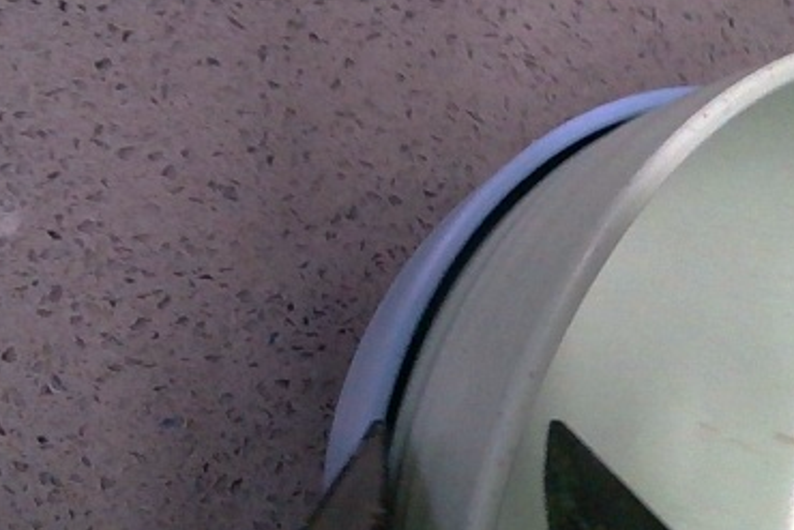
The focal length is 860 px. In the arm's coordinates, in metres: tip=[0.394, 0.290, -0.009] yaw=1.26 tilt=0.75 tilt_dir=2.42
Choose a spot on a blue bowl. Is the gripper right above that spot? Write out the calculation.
Blue bowl: pixel (421, 307)
Where the gripper would land: (445, 442)
Error right in the image: about 0.001 m
Error up in the image: about 0.017 m
Image right, in the arm's axes = (cos(yaw), sin(yaw)) = (cos(1.26), sin(1.26)) = (0.306, 0.952)
Image up, in the arm's axes = (-sin(yaw), cos(yaw)) = (-0.952, 0.306)
Move = error right * image right + error up * image up = 0.001 * (0.306, 0.952) + 0.017 * (-0.952, 0.306) = (-0.016, 0.006) m
Goal = tip + move = (0.394, 0.290) + (-0.016, 0.006) = (0.378, 0.296) m
Distance to move = sqrt((-0.016)^2 + 0.006^2) = 0.017 m
Lined up (within 0.02 m)? 0.017 < 0.02, so yes
